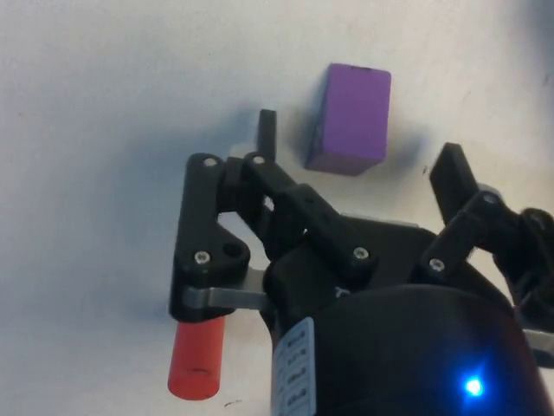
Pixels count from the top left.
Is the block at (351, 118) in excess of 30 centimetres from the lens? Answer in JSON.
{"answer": false}

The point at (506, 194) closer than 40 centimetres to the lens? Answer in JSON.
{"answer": true}

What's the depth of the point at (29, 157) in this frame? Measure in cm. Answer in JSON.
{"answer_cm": 26.7}

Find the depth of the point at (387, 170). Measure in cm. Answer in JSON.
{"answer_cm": 27.4}

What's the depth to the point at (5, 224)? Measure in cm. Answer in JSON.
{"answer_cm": 29.6}

